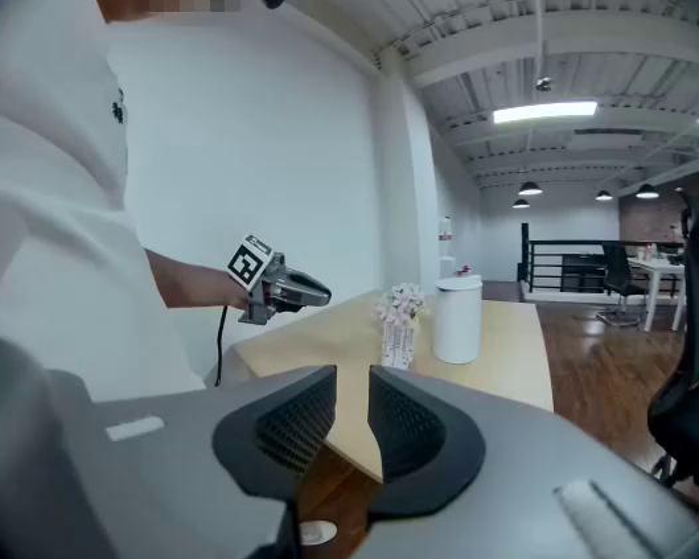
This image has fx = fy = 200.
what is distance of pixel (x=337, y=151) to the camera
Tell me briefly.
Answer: About 1.16 metres from the camera.
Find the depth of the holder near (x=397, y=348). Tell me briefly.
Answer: Somewhere near 0.51 metres.
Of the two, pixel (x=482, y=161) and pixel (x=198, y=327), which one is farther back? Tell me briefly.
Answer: Pixel (x=482, y=161) is deeper.
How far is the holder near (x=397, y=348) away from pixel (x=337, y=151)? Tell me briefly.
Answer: About 1.22 metres.
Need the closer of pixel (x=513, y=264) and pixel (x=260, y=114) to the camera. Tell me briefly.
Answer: Closer: pixel (x=260, y=114)
